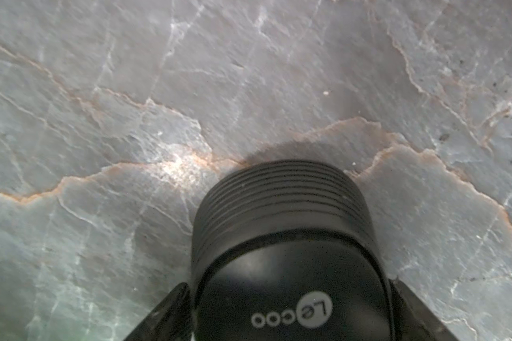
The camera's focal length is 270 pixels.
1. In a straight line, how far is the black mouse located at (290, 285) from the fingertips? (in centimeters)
3.5 centimeters
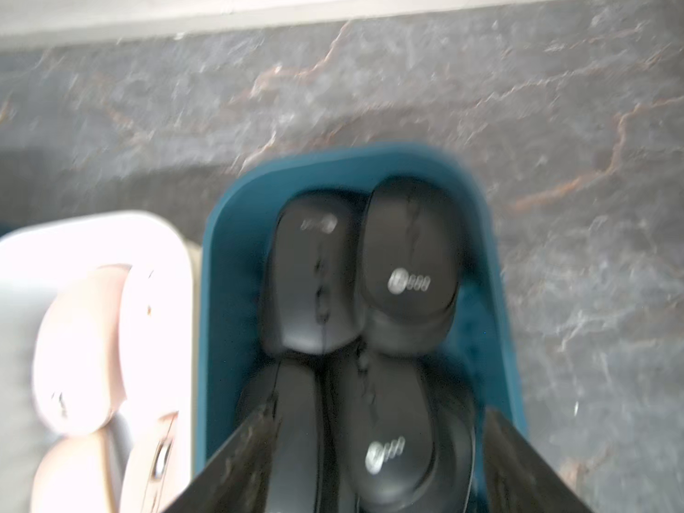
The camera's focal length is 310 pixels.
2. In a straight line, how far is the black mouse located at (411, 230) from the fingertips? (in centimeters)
9.9 centimeters
